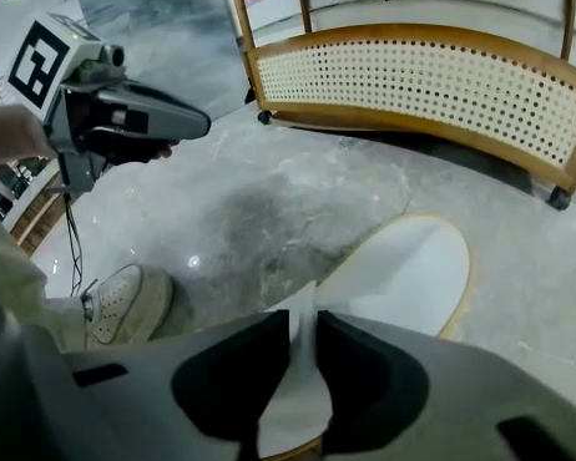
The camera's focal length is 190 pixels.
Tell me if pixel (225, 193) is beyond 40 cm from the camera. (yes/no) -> No.
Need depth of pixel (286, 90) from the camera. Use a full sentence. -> Along the camera's viewing axis, pixel (286, 90) is 34.5 cm out.
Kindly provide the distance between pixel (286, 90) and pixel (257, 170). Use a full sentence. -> Between pixel (286, 90) and pixel (257, 170), the distance is 19.5 cm.
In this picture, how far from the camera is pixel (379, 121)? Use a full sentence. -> Measured from the camera, pixel (379, 121) is 25.8 cm away.
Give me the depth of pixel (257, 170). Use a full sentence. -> The camera's distance to pixel (257, 170) comes out to 34.7 cm.
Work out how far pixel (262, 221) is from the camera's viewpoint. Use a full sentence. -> In this image, the depth of pixel (262, 221) is roughly 25.8 cm.
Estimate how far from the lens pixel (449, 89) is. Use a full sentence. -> Measured from the camera, pixel (449, 89) is 15.1 cm away.
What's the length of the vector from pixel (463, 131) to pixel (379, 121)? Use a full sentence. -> The real-world distance between pixel (463, 131) and pixel (379, 121) is approximately 13.2 cm.
